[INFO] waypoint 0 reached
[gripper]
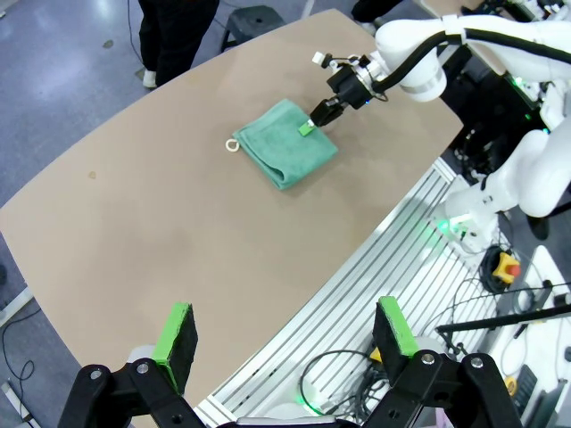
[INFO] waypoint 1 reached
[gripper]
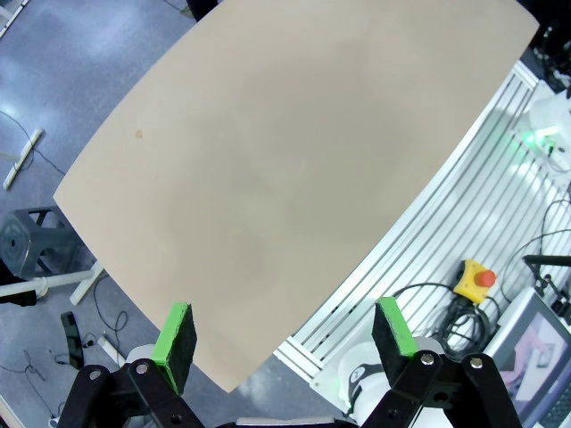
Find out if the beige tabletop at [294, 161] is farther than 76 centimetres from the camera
No.
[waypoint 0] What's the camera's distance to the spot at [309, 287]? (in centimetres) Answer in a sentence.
The depth is 64.0 centimetres.
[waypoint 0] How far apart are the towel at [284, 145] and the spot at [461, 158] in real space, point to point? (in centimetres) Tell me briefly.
Just about 181.4 centimetres.
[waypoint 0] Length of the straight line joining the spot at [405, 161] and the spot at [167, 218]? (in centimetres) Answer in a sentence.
That's roughly 59.7 centimetres.
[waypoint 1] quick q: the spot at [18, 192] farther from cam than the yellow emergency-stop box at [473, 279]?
Yes.
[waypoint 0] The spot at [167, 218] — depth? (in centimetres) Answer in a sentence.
It's roughly 61.9 centimetres from the lens.
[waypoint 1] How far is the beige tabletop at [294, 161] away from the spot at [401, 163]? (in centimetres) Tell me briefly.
Estimated: 20.1 centimetres.
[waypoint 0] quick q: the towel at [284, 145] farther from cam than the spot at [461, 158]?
No.
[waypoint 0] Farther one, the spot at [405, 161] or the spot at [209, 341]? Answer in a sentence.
That would be the spot at [405, 161].
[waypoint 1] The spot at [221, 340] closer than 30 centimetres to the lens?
No.
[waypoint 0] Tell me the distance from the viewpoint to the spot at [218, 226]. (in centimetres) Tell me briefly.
Approximately 63.7 centimetres.
